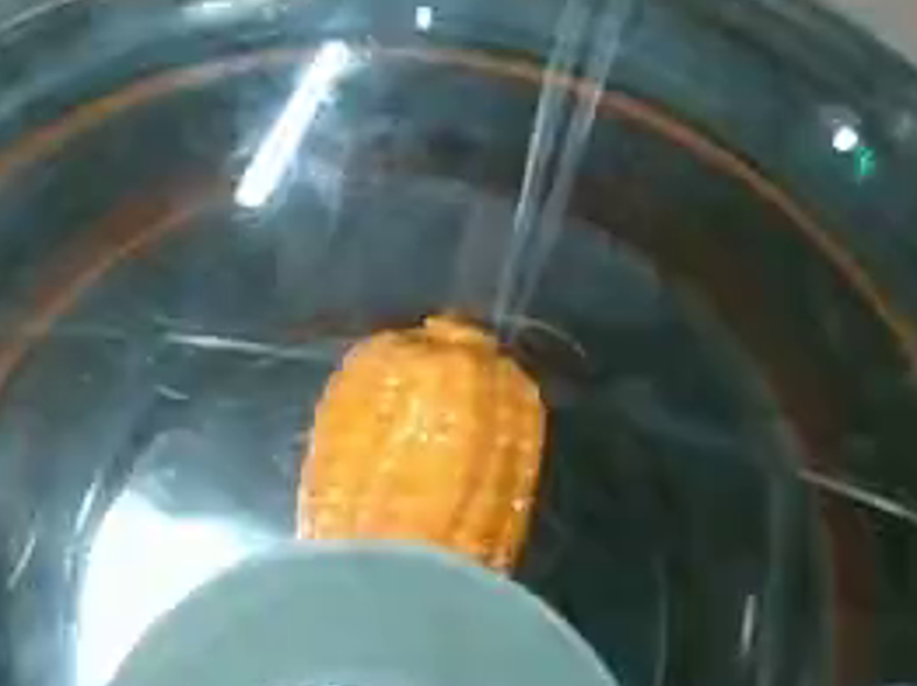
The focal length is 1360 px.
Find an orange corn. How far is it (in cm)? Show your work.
Position in the image: (418, 439)
Opposite edges: (313, 414), (548, 455)
Span in pixels = √((548 − 313)² + (455 − 414)²) = 239 px
Real span ≈ 4.7 cm
Distance from the camera = focal length × real span / span in pixels = 1360 × 4.7 / 239 = 26.7 cm
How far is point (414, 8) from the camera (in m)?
0.222
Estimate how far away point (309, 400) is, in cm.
28.2
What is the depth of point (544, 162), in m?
0.244
